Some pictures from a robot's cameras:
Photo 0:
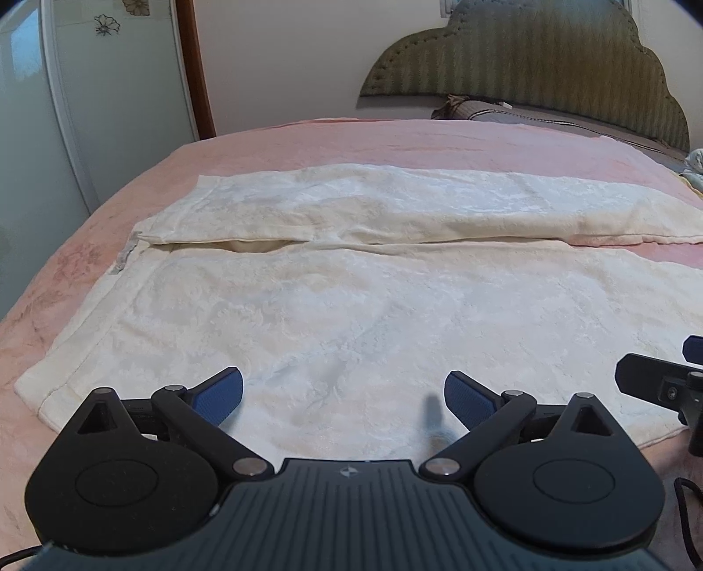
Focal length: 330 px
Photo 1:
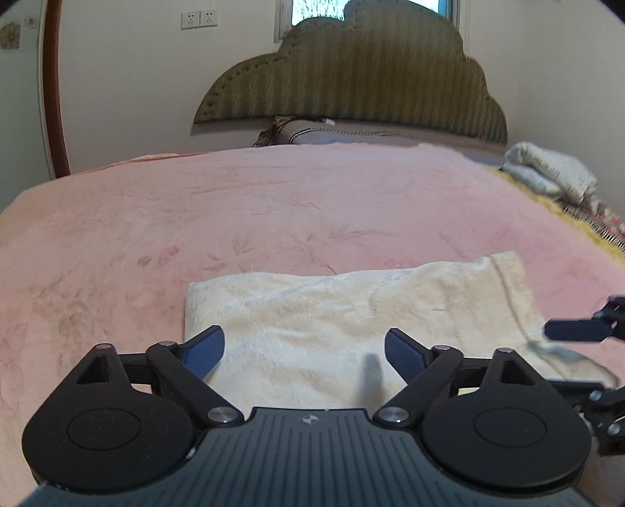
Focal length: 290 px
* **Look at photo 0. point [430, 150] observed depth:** 19.4 inches
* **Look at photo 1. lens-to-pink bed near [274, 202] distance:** 16.1 inches
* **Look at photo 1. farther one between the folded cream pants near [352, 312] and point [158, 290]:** Point [158, 290]
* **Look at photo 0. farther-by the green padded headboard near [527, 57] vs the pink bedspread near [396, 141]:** 21.1 inches
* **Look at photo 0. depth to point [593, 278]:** 8.9 inches
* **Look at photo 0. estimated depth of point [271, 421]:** 6.3 inches
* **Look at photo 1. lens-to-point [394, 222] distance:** 15.2 inches
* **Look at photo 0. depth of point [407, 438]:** 5.9 inches
